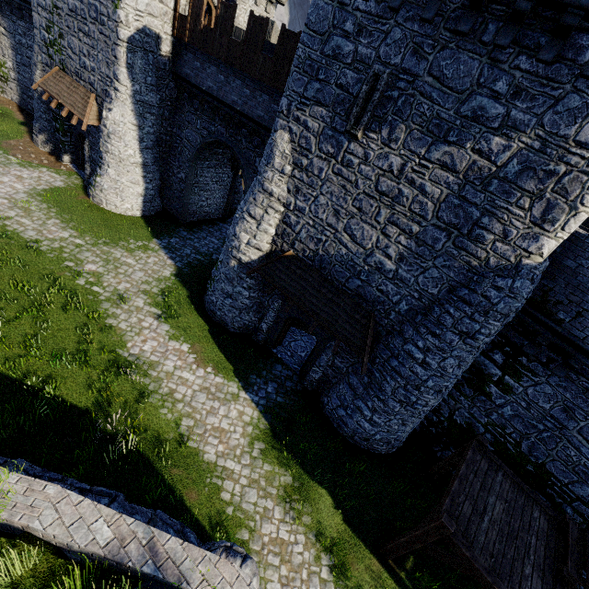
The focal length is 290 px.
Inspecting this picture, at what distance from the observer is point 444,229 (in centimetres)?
891

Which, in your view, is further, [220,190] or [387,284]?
[220,190]

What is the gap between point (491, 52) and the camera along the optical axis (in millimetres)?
7168

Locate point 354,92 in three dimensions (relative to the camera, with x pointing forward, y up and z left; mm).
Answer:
(9148, 6275, -1873)

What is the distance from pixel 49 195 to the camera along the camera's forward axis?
1770 cm

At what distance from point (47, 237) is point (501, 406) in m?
21.9

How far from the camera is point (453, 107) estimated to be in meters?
7.90

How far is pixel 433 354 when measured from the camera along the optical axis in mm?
9719

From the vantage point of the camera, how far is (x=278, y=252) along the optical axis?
12.8 m

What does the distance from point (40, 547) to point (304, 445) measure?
8298mm

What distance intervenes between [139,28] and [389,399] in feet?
67.6

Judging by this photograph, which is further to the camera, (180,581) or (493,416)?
(493,416)

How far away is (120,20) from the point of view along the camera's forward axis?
13977mm

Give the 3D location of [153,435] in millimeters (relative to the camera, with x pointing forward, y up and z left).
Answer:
(9891, -4744, 4744)

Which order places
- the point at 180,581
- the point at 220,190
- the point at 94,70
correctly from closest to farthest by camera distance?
1. the point at 180,581
2. the point at 94,70
3. the point at 220,190

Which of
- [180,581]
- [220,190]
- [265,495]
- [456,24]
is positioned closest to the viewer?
[180,581]

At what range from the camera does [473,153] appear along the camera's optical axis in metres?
7.96

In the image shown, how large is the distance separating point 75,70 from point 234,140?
34.6ft

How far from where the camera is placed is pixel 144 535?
4.40m

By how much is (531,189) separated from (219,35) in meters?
15.1

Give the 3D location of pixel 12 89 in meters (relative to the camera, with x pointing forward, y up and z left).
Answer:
(24.03, 16.71, 23.02)

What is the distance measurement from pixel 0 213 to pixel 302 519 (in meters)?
20.0
